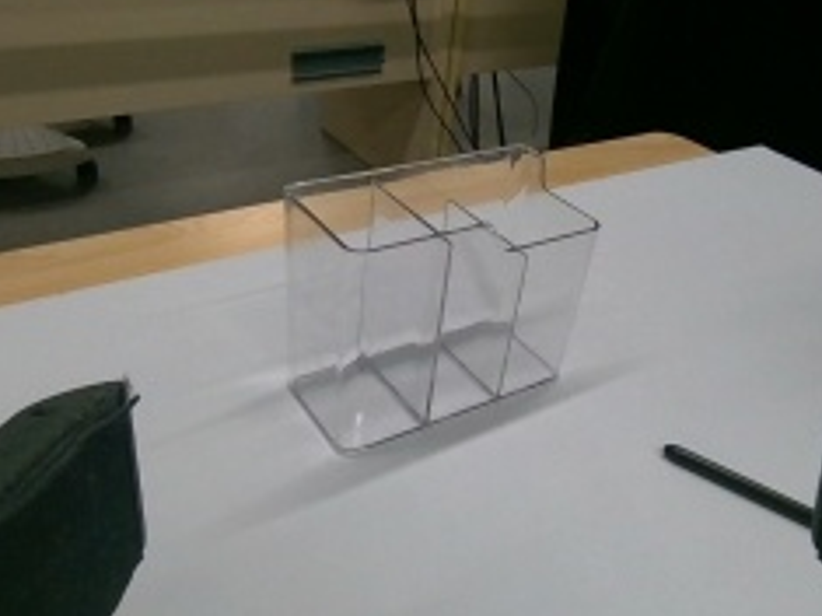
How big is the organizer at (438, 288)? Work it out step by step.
Actual size ≈ 13.4 cm
Edge pixels: (288, 325), (584, 273)
Size in pixels = sqrt((584 - 288)^2 + (325 - 273)^2) = 301 px
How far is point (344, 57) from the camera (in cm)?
159.7
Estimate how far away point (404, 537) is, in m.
0.296
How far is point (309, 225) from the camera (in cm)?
28.3
